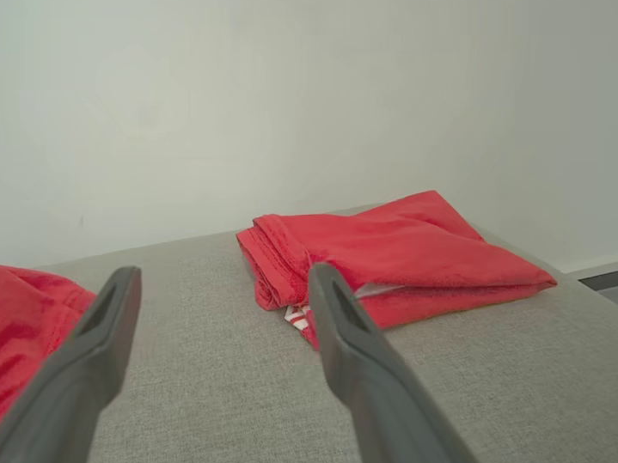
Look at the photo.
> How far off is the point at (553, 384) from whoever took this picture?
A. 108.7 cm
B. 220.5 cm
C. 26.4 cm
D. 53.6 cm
C
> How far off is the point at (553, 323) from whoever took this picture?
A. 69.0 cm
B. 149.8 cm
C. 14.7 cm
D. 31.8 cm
D
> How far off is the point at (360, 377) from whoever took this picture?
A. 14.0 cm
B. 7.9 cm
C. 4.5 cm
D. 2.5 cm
B
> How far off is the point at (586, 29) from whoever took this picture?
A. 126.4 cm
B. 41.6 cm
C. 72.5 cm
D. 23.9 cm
C
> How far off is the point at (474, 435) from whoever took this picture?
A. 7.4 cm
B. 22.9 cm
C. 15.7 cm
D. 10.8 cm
B
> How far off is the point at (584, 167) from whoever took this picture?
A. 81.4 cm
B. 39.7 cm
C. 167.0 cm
A
